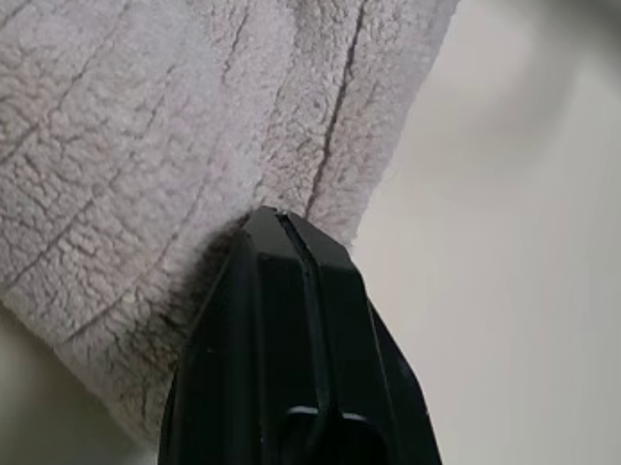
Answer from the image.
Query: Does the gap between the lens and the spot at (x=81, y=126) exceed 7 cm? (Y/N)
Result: Y
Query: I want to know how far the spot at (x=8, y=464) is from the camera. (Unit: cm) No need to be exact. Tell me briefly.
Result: Roughly 12 cm from the viewpoint.
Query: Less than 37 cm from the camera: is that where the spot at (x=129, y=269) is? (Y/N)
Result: Y
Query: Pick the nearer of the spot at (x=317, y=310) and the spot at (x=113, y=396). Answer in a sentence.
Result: The spot at (x=317, y=310) is closer.
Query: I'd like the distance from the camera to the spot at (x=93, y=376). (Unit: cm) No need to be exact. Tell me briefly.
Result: Looks like 15 cm.
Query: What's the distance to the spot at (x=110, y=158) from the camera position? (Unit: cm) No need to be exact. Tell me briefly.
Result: 15 cm.
